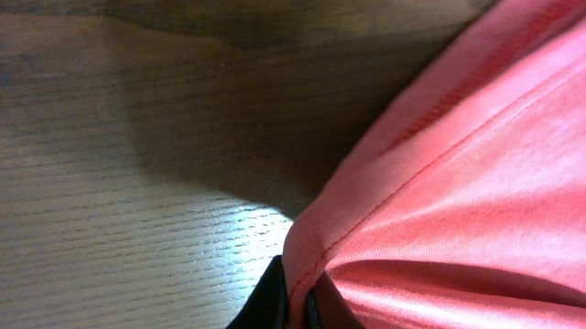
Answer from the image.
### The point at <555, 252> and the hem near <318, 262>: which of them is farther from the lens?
the point at <555, 252>

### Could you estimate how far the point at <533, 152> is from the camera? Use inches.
4 inches

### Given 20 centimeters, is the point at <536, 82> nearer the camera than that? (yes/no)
yes

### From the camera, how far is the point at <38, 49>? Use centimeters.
8 centimeters

